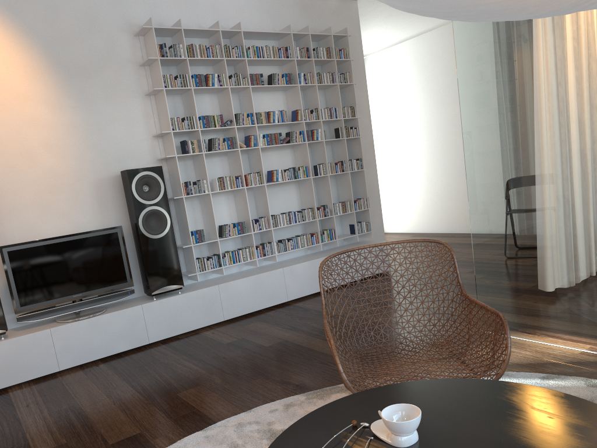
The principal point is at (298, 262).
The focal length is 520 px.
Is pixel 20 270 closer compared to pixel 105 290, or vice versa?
pixel 20 270

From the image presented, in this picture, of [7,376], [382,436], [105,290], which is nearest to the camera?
[382,436]

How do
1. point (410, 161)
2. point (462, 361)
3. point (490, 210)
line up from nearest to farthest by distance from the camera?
point (462, 361)
point (490, 210)
point (410, 161)

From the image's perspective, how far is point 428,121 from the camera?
23.8ft

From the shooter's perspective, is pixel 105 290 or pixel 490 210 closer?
pixel 490 210

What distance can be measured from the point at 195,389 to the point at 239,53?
9.51 ft

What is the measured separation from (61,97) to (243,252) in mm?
1839

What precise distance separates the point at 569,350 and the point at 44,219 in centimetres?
355

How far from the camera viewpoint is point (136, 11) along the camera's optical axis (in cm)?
408

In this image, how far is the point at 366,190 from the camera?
5.26 meters

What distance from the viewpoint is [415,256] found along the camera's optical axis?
2553 mm

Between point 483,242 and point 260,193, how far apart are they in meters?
2.22

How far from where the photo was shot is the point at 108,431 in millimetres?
2554

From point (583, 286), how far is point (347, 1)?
396 cm

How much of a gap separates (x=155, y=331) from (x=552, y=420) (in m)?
3.23

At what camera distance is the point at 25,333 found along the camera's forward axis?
3.47 m

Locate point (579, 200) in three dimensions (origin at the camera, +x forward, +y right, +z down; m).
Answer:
(2.54, 1.38, -0.30)

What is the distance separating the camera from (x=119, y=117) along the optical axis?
4.05 meters

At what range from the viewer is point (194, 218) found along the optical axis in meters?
4.45

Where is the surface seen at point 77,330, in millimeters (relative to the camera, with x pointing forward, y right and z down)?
(3623, -1551, 475)

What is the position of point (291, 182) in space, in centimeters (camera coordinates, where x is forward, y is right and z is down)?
(499, -7, -78)

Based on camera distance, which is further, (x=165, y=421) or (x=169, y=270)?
(x=169, y=270)

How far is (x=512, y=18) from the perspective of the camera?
59.8 inches
